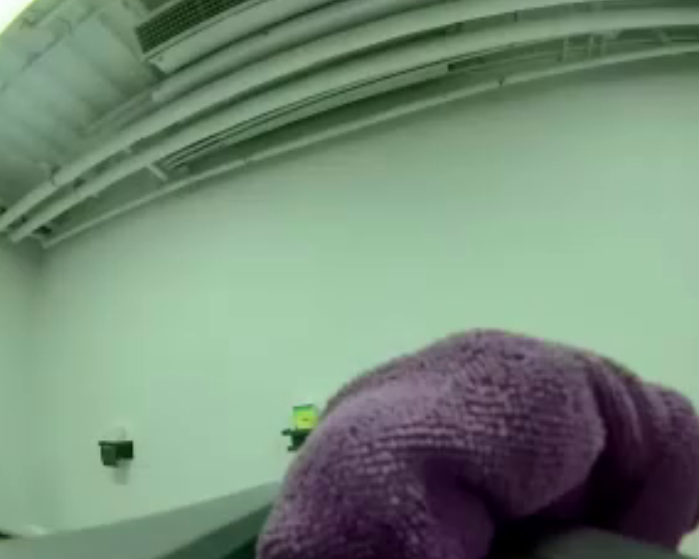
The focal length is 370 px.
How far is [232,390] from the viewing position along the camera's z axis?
1631 millimetres

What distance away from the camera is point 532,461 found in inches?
2.43

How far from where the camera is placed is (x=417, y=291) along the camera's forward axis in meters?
1.503

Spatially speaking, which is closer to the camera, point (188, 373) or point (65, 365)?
point (188, 373)

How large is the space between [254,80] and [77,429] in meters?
2.181

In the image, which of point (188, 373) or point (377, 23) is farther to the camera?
point (188, 373)

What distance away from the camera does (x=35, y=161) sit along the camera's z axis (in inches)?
78.59

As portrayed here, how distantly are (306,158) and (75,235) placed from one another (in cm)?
184.5

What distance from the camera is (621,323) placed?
4.022 ft

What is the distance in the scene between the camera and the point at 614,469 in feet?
0.241

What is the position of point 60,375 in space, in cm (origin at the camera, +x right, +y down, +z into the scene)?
(-188.4, 60.6, 203.3)

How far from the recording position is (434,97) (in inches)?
64.08

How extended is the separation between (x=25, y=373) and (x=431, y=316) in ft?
8.982

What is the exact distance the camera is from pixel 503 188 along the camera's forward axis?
151.1cm

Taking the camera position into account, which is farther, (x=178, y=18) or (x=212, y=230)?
(x=212, y=230)

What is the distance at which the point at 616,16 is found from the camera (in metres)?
1.196

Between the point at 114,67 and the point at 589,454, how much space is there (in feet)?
7.513

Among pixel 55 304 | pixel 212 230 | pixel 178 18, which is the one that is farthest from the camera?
pixel 55 304

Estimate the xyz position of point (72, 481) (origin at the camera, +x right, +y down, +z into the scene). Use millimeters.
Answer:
(-1693, 1209, 1789)

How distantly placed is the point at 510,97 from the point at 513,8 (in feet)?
1.505

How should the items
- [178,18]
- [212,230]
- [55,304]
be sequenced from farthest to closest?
1. [55,304]
2. [212,230]
3. [178,18]

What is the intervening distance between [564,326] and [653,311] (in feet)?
1.217

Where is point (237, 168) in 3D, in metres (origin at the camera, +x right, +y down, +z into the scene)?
(-0.619, -0.616, 1.988)
